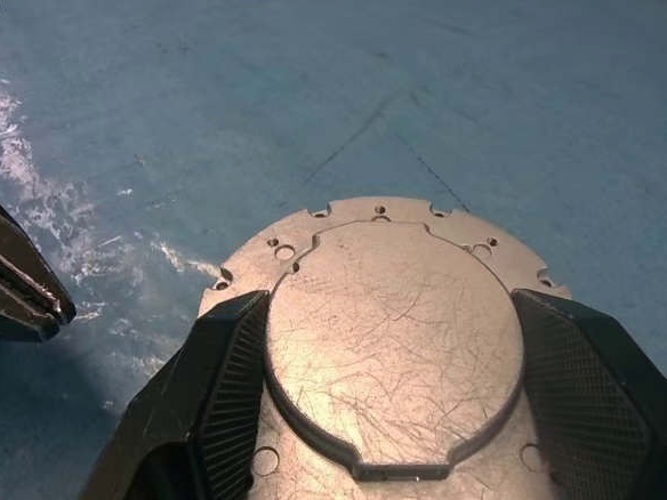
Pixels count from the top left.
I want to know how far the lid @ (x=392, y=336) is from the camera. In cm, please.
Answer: That's 9.5 centimetres.
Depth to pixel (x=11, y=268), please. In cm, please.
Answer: 9.1 centimetres or so.
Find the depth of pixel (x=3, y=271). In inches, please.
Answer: It's about 3.6 inches away.
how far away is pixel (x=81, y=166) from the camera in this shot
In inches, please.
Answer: Approximately 7.1 inches.
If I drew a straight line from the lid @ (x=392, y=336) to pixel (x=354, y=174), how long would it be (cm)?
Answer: I'd say 11.2 centimetres.
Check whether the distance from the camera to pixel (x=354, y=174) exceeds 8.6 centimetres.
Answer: Yes.
